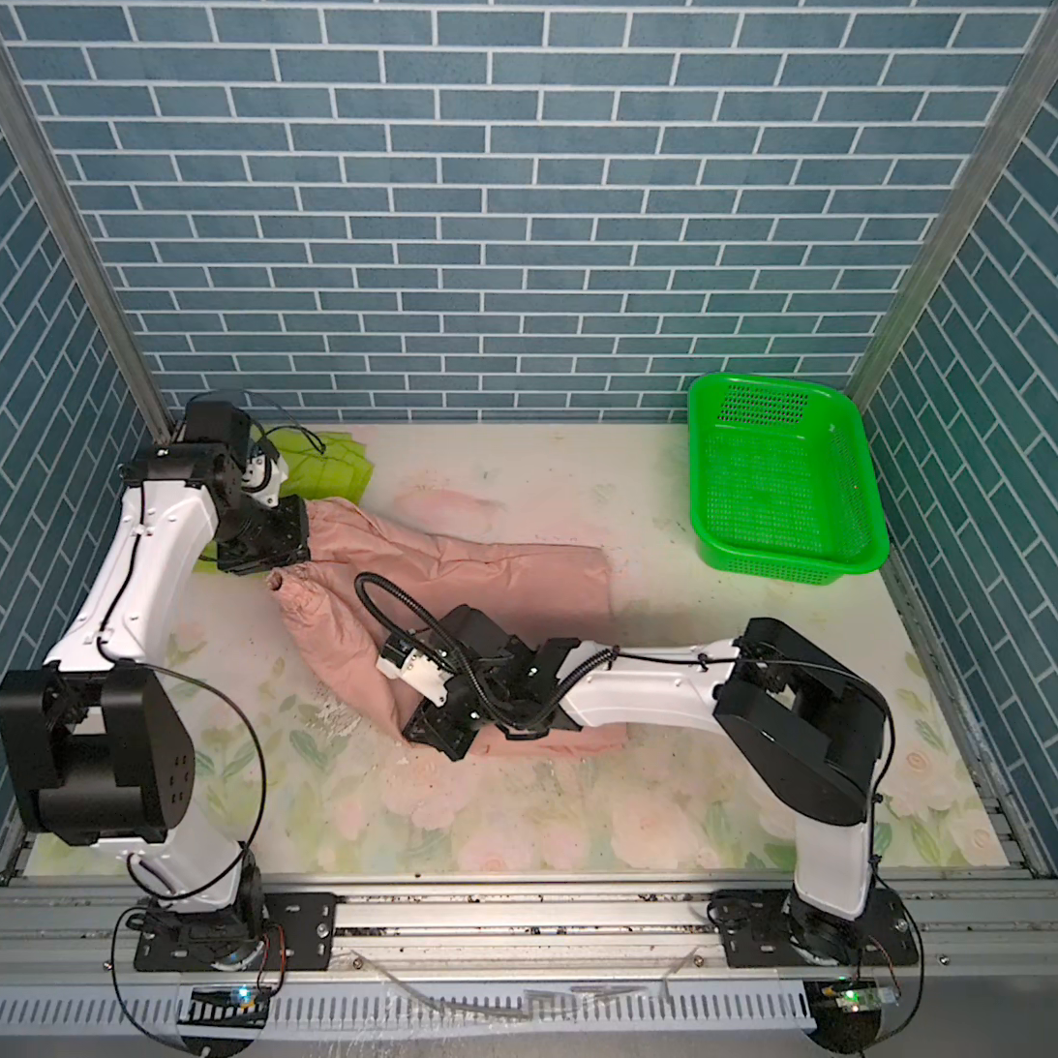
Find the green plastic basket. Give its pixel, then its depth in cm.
(784, 473), 118.2 cm
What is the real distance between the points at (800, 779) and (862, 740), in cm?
5.6
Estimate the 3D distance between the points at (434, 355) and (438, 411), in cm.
12.0
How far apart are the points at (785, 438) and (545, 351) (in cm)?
44.3
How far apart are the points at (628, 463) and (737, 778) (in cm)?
52.8
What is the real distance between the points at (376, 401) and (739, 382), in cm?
62.3
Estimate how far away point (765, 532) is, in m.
1.098
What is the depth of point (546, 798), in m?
0.845
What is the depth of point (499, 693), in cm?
70.5
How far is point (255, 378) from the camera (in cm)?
122.0
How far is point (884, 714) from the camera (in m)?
0.524
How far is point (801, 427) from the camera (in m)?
1.206
